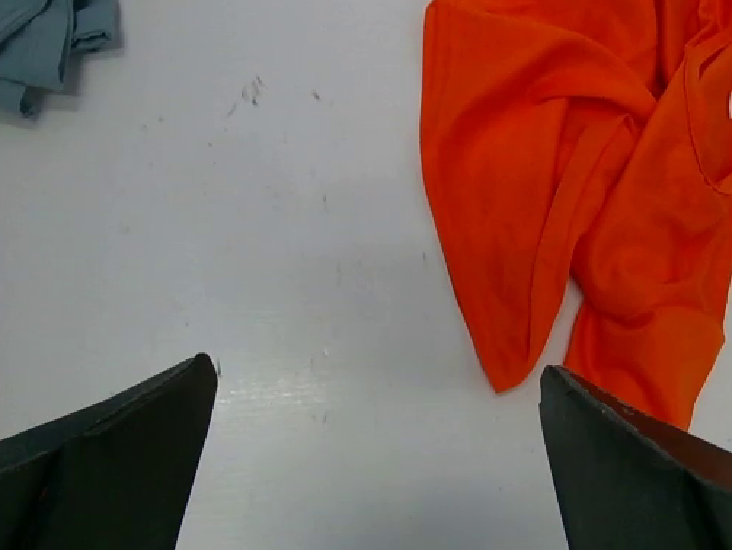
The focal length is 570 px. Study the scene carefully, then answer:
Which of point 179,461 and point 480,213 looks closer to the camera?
point 179,461

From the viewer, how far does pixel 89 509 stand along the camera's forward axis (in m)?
0.091

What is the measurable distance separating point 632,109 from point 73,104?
42.0 cm

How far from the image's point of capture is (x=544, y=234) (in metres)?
0.402

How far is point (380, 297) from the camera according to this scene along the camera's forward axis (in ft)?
1.356

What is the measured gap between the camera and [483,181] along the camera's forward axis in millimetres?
440

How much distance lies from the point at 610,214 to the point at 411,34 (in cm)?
22.3

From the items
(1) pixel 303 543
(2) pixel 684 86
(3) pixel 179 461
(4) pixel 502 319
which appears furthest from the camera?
(2) pixel 684 86

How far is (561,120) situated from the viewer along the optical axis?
0.441 meters

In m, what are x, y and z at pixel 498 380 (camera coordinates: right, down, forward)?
(0.094, 0.074, 0.394)

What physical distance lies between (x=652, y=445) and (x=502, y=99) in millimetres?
404

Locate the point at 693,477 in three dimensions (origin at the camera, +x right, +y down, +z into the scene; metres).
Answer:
(0.045, 0.028, 0.074)

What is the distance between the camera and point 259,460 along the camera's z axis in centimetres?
37.5

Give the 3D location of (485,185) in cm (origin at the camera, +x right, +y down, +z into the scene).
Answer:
(9.2, -6.8, 43.8)

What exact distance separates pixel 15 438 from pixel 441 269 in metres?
0.352

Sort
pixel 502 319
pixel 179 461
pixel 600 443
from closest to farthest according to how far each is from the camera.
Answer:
pixel 600 443 → pixel 179 461 → pixel 502 319

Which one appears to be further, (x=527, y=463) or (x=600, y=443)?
(x=527, y=463)

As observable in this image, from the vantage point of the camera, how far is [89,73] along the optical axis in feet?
1.473

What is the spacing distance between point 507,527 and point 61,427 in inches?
13.55

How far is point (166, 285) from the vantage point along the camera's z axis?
0.405 meters

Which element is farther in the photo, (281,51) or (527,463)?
(281,51)

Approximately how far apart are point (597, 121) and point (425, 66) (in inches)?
5.61

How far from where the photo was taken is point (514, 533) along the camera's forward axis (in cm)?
37.2
